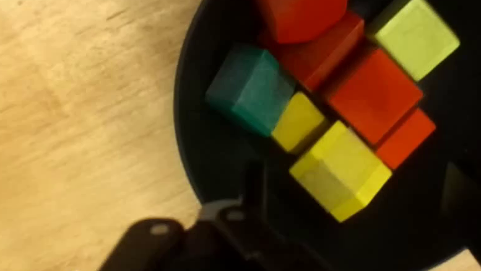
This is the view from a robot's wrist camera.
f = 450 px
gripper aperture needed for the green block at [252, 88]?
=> Approximately 3.8 cm.
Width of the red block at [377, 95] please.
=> Approximately 3.8 cm.
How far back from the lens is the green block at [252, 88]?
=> Approximately 21.6 cm.
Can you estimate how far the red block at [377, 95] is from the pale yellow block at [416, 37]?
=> Approximately 3.2 cm.
